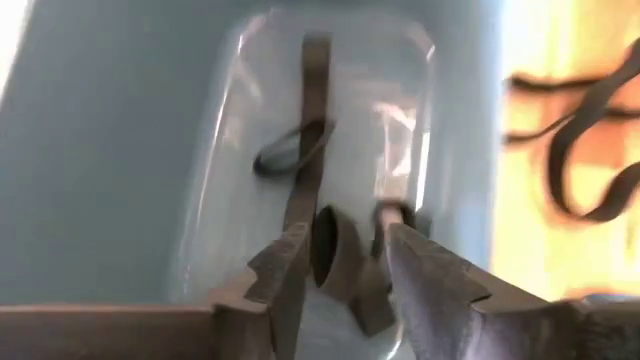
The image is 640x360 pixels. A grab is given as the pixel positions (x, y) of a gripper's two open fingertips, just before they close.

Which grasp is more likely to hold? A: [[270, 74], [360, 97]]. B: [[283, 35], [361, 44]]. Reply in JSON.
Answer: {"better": "A", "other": "slips"}

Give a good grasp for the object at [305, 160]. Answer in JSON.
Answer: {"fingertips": [[287, 101], [344, 107]]}

